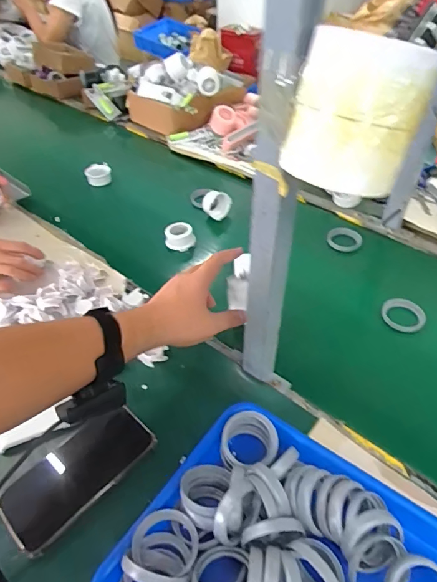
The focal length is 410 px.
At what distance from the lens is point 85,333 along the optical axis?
39.6 cm

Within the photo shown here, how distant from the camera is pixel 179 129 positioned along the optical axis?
1154mm

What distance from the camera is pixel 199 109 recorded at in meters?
1.16

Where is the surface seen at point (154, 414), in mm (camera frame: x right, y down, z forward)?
(-82, 158, 534)

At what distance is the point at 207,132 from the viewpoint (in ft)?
3.61

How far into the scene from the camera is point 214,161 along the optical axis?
1028mm

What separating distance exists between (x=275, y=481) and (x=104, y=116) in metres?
1.26

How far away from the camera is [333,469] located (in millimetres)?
430

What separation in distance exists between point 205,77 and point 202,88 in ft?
0.11

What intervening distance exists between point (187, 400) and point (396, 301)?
1.213ft

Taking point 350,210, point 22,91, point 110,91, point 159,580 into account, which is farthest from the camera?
point 22,91

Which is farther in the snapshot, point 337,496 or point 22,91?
point 22,91

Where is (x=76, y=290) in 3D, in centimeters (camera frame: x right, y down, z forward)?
(-22.3, -0.2, 65.3)

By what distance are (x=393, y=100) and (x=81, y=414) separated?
39.7 cm

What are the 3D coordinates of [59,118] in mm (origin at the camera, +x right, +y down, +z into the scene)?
(-605, -656, 1573)

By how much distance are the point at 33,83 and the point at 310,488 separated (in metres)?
1.66

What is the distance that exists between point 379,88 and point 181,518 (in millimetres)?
398

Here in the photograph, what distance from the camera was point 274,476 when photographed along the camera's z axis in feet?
1.32

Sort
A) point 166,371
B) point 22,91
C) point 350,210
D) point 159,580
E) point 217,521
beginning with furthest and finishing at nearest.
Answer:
point 22,91, point 350,210, point 166,371, point 217,521, point 159,580

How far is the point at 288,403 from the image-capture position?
526 mm

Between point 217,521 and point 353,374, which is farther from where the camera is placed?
point 353,374

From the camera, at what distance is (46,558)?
16.35 inches

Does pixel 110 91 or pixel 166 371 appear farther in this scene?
pixel 110 91
